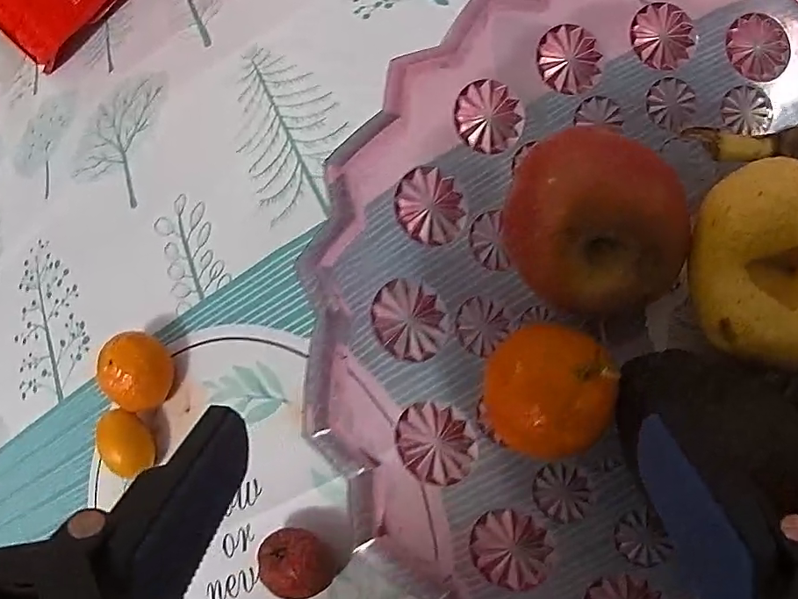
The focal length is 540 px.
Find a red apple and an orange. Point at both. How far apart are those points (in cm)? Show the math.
Red apple: pixel (593, 214), depth: about 16.0 cm
Orange: pixel (549, 380), depth: about 15.8 cm
Difference in the image plane: about 5.2 cm
Depth difference = 16.0 - 15.8 = 0.2 cm
Distance = sqrt(difference in the image plane^2 + depth difference^2) = sqrt(5.2^2 + 0.2^2) = 5.2 cm
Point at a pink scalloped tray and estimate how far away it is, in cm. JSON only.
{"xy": [554, 566], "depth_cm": 14.8}
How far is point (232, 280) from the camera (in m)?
0.261
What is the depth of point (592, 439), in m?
0.158
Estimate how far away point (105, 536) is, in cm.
6.7
